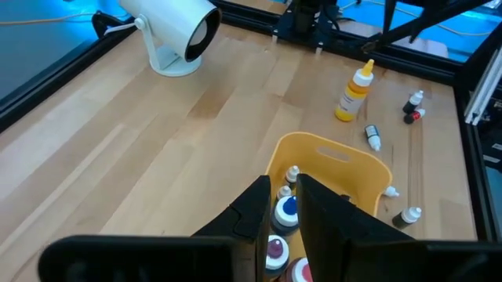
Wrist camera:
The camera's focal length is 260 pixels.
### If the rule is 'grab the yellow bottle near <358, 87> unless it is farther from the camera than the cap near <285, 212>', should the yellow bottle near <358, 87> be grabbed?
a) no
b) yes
a)

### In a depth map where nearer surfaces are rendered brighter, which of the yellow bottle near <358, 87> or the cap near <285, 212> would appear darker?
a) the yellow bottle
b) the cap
a)

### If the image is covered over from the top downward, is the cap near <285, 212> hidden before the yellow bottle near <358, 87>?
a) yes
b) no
b)

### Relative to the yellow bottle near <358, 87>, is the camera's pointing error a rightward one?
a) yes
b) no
b)

